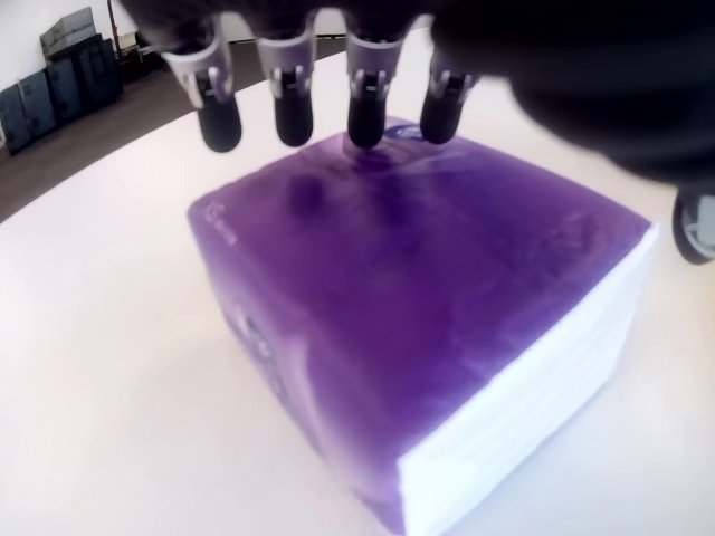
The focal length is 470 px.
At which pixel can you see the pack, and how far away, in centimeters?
(448, 323), 9.4 centimeters

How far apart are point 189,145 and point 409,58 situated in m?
0.35

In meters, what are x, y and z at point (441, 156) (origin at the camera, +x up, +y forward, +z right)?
(0.037, 0.150, 0.029)

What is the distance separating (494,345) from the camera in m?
0.09

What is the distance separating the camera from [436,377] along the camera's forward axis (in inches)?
3.29

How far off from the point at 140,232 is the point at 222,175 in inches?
3.26

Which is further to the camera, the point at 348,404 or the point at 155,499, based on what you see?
the point at 155,499

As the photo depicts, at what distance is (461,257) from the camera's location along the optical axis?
0.11 m

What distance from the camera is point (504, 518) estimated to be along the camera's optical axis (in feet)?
0.40

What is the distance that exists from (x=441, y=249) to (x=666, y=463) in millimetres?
116

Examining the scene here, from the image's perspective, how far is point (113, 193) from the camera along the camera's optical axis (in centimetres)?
35.3

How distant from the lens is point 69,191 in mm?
379

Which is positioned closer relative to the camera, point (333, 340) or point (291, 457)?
point (333, 340)

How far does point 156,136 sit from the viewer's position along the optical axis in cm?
45.3

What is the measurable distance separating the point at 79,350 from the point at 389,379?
196mm

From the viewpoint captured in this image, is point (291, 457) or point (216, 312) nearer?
point (291, 457)

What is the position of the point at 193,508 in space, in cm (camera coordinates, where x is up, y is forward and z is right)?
(-8.3, 13.8, -5.6)

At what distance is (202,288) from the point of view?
236mm
